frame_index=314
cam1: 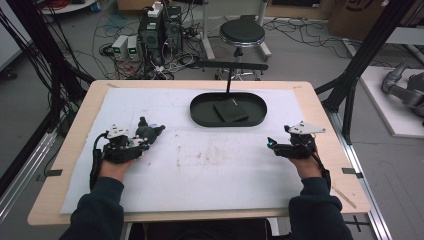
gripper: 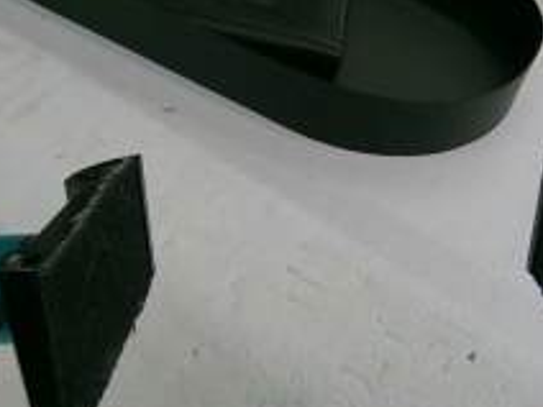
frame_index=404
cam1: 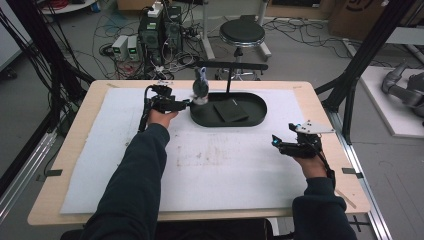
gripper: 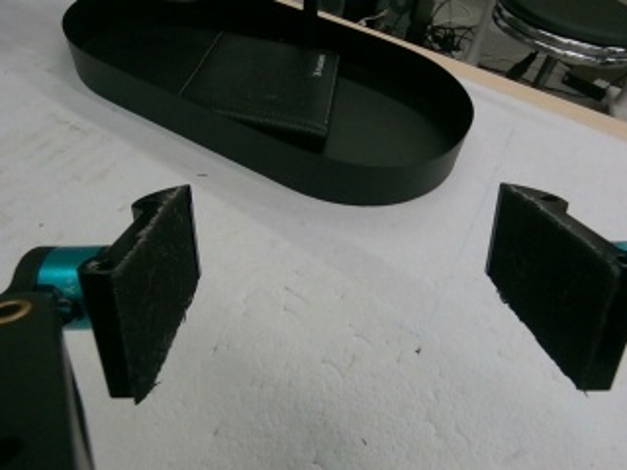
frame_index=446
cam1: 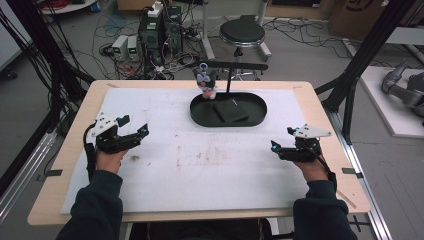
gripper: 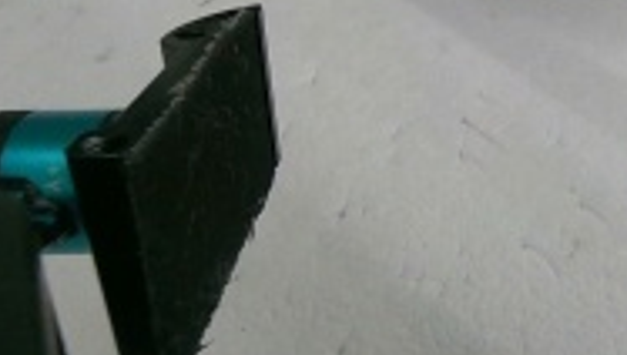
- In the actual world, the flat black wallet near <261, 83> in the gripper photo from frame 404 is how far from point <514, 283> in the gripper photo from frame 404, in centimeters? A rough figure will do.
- 23 cm
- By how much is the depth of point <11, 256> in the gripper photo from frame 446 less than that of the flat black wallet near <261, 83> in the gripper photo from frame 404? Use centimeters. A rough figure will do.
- 21 cm
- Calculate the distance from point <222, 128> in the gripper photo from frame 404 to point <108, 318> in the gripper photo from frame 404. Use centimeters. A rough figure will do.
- 18 cm
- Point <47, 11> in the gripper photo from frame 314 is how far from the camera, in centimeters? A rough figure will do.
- 27 cm
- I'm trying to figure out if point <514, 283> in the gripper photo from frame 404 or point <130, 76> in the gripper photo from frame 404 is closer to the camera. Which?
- Point <514, 283> in the gripper photo from frame 404
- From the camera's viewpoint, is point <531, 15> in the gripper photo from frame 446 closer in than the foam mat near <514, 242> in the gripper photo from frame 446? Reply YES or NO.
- NO
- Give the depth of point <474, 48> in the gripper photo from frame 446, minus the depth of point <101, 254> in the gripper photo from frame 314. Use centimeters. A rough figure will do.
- 12 cm
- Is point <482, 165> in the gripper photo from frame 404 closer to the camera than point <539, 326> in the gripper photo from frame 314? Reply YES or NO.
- NO
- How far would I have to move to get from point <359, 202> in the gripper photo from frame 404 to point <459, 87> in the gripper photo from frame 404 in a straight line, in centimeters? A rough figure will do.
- 12 cm
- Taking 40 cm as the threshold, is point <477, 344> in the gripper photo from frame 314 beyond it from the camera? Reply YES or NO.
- NO
